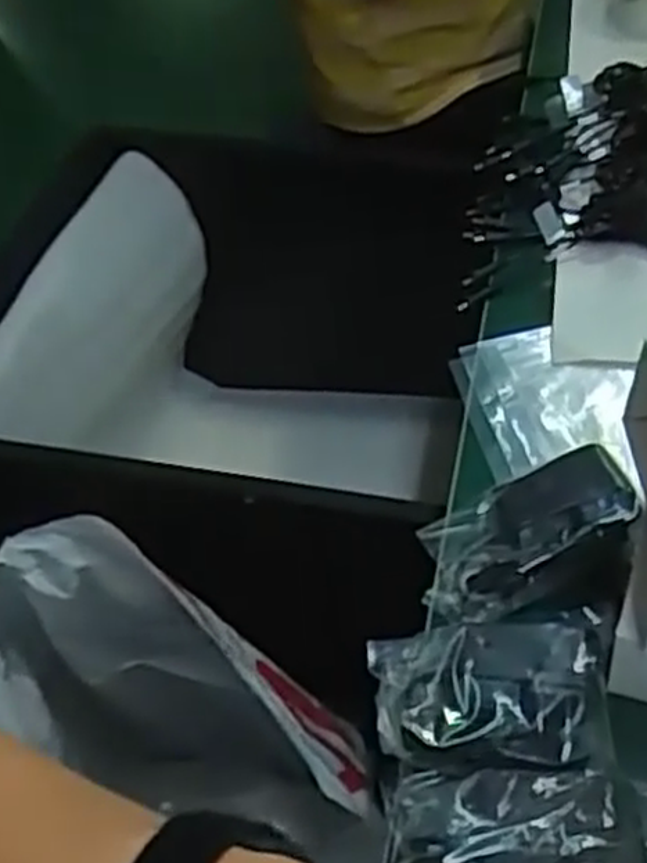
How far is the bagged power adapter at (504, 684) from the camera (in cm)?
51.3
